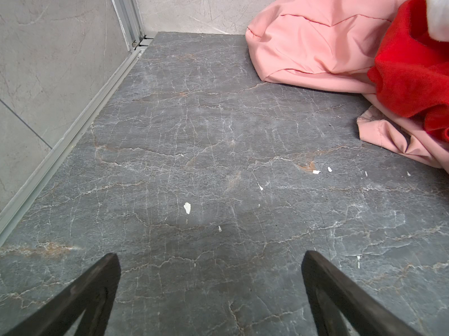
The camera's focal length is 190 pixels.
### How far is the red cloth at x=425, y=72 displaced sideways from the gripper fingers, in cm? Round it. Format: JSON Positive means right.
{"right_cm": 18}

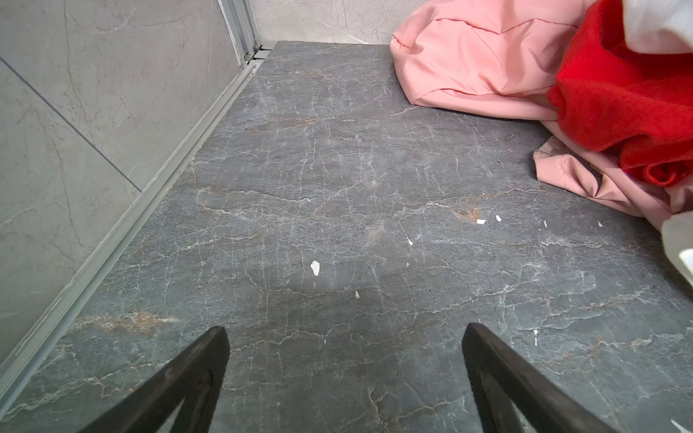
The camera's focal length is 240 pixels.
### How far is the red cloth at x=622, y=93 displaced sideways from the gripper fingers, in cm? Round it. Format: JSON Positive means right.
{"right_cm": 18}

